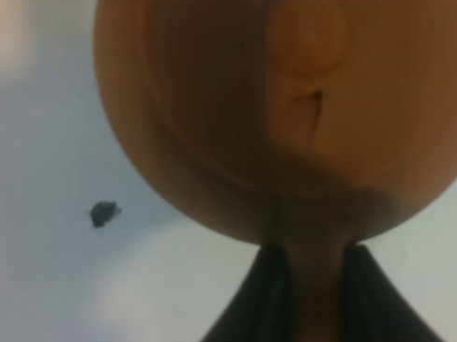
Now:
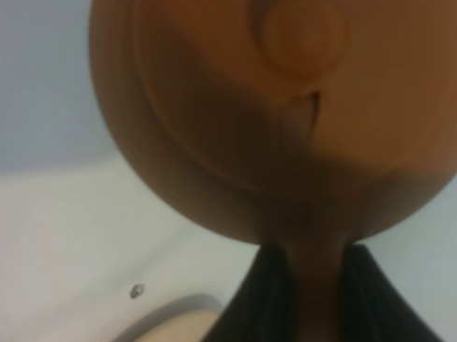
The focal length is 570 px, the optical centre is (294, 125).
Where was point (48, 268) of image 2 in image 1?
[208, 292]
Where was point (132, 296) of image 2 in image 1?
hidden
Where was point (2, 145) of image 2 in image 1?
[139, 192]
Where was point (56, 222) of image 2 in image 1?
[203, 250]
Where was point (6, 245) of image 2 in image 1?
[166, 278]
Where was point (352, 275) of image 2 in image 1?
on the gripper
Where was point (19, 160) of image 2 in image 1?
[156, 201]
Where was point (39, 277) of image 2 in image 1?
[203, 302]
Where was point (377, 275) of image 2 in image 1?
on the gripper
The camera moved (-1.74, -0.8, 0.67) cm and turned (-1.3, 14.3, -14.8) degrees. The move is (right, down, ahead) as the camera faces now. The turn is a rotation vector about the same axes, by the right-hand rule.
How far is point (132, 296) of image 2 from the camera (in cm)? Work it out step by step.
In image 1: hidden, so can't triangulate
Depth ≈ 26.6 cm
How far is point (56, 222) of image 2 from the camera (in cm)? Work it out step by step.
In image 1: (203, 250)
Lens distortion: small
Without the rotation = (203, 250) rotated by (1.3, -14.3, 14.8) degrees = (19, 198)
Parallax in x = 19 - 56 = -37 px
Pixels from centre = 19 - 294 = -275 px
Depth = (focal length * move right - pixels from centre * move ahead) / parallax = (570 * (-1.74) - (-275) * 0.67) / (-37) = (-991.8 - (-184.25)) / (-37) = -807.55 / (-37) = 21.8 cm
